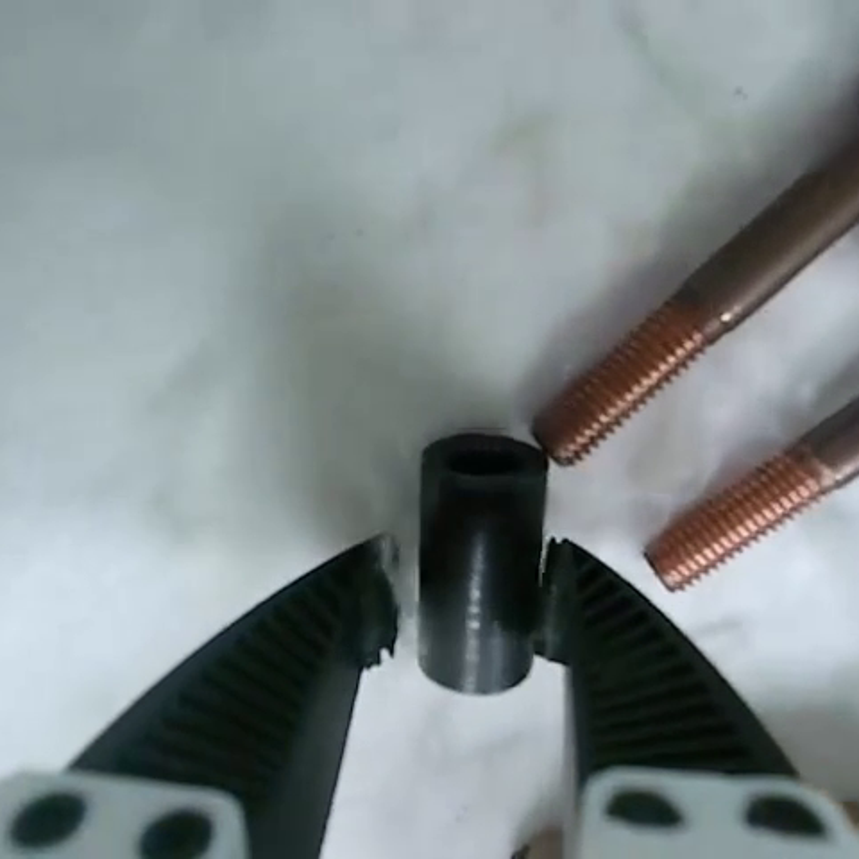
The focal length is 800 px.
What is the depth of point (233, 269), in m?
0.11
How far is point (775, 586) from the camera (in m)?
0.14
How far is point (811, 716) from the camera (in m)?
0.16
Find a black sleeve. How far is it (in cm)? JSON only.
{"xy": [482, 539], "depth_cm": 10.9}
